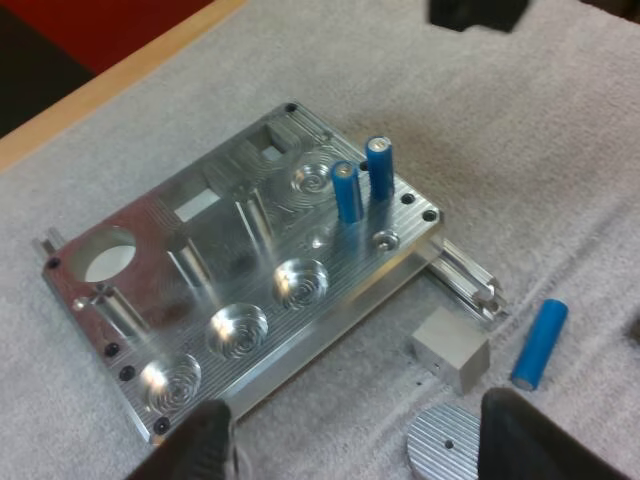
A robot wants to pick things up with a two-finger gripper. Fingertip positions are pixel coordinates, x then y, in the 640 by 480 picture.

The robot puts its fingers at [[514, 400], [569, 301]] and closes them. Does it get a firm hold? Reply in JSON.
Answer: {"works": true}

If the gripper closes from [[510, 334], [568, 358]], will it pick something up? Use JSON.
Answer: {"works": true}

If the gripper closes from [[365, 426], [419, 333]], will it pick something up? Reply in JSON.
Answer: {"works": false, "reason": "finger_hits_object"}

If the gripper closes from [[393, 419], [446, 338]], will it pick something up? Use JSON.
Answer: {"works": false, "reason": "finger_hits_object"}

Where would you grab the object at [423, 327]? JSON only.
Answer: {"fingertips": [[421, 395], [473, 319]]}

